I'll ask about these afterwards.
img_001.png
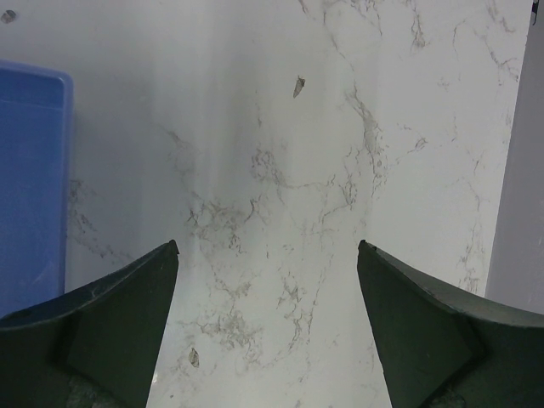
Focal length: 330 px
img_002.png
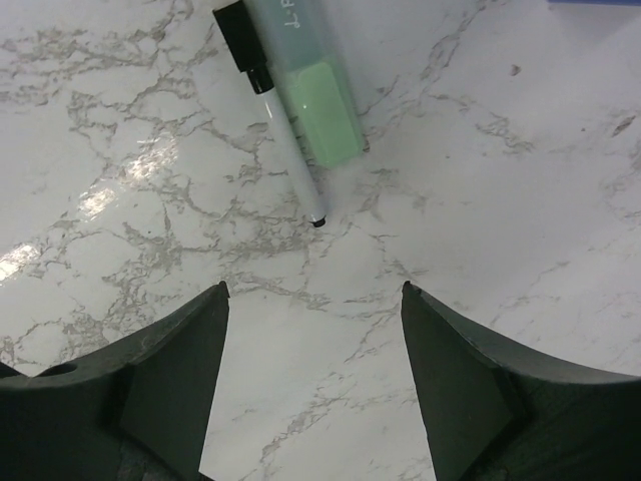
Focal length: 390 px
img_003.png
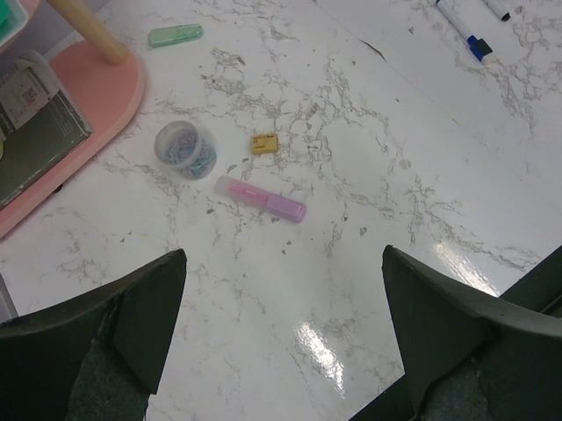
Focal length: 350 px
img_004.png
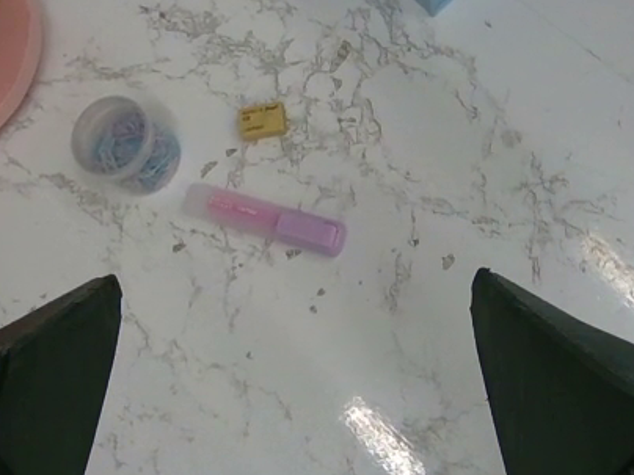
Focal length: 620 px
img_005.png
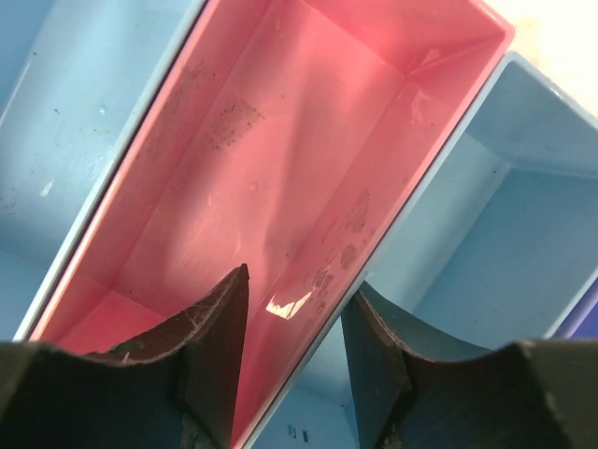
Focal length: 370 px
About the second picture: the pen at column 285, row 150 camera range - 180 mm
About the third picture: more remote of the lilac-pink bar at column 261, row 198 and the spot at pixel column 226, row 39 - the spot at pixel column 226, row 39
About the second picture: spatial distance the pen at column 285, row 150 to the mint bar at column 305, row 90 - 32 mm
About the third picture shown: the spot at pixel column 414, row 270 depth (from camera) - 112 mm
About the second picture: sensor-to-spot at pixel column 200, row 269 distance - 209 mm
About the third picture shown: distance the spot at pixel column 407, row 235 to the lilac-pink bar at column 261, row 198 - 173 mm
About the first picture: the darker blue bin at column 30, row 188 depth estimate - 149 mm
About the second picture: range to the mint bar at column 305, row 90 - 157 mm
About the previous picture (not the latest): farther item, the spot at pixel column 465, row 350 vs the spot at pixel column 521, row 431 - the spot at pixel column 465, row 350
